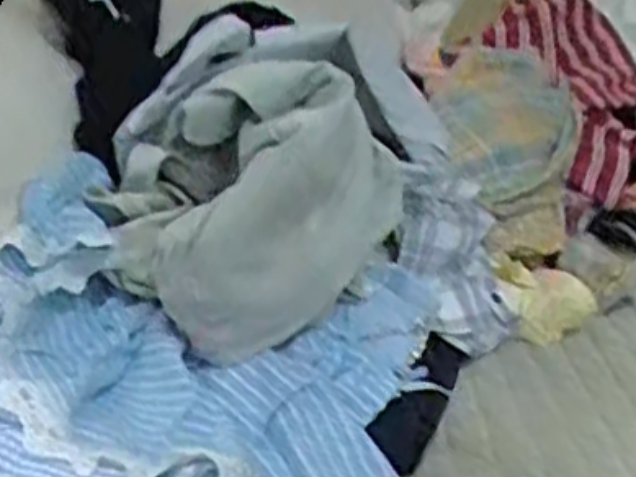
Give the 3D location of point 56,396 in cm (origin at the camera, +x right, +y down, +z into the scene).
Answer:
(-18.2, 11.0, 67.4)

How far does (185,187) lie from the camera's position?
2.784ft

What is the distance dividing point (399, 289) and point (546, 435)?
183 mm

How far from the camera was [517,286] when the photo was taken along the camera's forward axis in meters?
0.958

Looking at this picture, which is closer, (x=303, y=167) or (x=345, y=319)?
(x=303, y=167)

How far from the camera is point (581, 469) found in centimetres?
79.7

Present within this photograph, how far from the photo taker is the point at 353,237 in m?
0.775

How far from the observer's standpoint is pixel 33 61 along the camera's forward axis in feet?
2.856

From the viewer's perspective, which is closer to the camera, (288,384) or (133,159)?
(288,384)

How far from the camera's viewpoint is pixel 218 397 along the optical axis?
2.383 ft

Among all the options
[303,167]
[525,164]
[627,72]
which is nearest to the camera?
[303,167]

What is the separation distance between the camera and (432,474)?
76.2 cm

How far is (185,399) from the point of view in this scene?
28.24 inches

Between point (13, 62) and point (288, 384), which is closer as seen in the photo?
point (288, 384)

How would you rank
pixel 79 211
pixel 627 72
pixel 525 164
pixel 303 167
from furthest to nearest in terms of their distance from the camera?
pixel 627 72, pixel 525 164, pixel 79 211, pixel 303 167

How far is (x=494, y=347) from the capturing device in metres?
0.931

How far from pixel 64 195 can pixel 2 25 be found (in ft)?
0.516

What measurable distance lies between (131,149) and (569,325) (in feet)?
1.494

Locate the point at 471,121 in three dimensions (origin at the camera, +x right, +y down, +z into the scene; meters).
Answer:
(0.172, -0.131, 1.077)

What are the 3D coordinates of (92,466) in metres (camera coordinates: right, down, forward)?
(-0.148, 0.149, 0.632)

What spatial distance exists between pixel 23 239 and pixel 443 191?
399mm

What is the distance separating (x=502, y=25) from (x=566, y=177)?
0.284 m

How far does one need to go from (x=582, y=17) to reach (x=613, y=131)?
0.235 m
